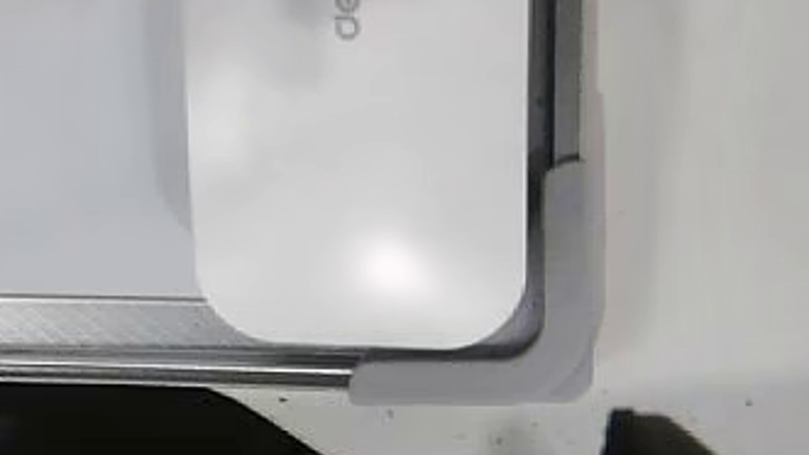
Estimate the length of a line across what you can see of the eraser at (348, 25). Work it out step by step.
Actual size ~ 6.0 cm
Opposite edges: (186, 25), (526, 25)
Size in the image = 526 - 186 = 340 px
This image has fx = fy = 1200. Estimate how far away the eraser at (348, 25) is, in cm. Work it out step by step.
Depth = focal length * actual size / size in the image = 1200 * 6.0 / 340 = 21.2 cm
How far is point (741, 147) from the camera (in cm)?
24.7
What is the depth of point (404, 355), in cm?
24.6
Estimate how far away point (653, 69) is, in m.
0.247
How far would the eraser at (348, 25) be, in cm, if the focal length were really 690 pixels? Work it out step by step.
Depth = focal length * actual size / size in the image = 690 * 6.0 / 340 = 12.2 cm
